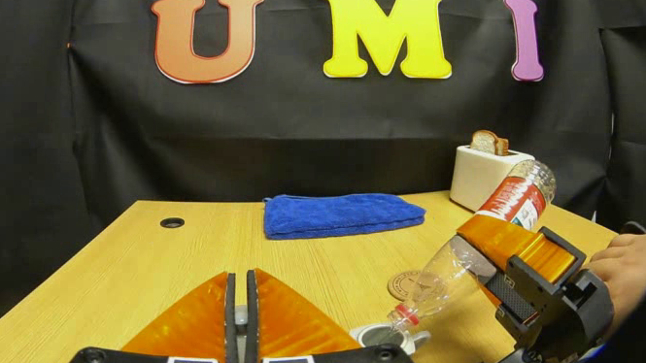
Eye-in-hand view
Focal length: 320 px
If you stretched a string from the spot at pixel x=89, y=169 straight to the spot at pixel x=185, y=72, how long would it be?
Answer: 0.415 meters
What's the camera's distance to the spot at pixel x=191, y=214?
Answer: 0.648 meters
How far does the camera sit from the spot at pixel x=89, y=169?
Answer: 0.679 meters
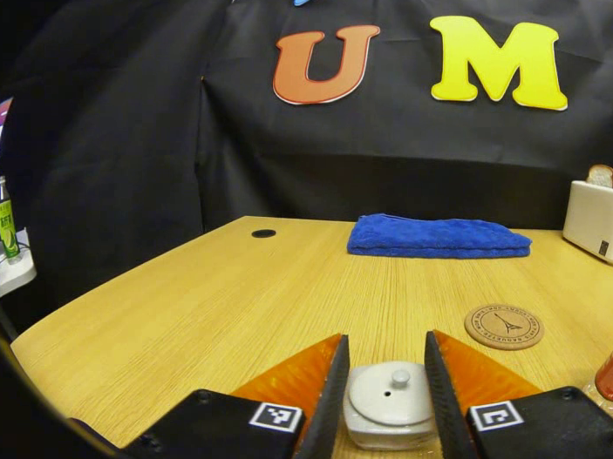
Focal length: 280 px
If you stretched a string from the spot at pixel x=251, y=169 straight to the spot at pixel x=516, y=75, how long would it be?
Answer: 0.741 meters
What's the camera's distance to the spot at pixel x=484, y=166?
Answer: 0.498 meters
How far does the camera sit from the spot at pixel x=518, y=339?
Answer: 0.188 meters
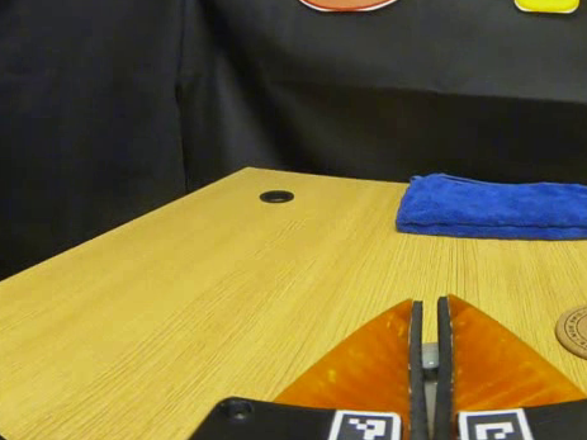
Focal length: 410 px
If you stretched a string from the spot at pixel x=306, y=397 straight to the spot at pixel x=365, y=220, how long would it be?
Answer: 0.450 meters
What's the camera's distance to the spot at pixel x=369, y=41?
Answer: 0.618 meters
How far does the camera sit from the spot at pixel x=306, y=397?
Answer: 0.101 meters
